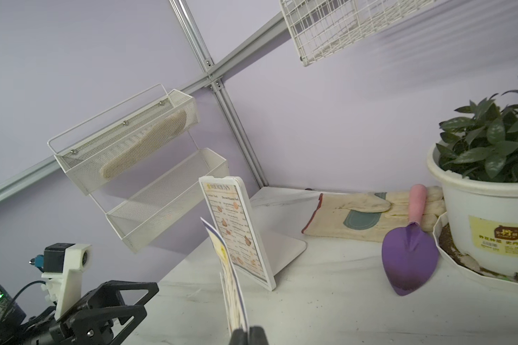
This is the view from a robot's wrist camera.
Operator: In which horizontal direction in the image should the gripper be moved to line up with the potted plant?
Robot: right
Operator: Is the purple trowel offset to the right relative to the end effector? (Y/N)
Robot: Y.
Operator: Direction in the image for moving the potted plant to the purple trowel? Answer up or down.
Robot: down
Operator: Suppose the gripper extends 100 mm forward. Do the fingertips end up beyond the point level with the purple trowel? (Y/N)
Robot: N.
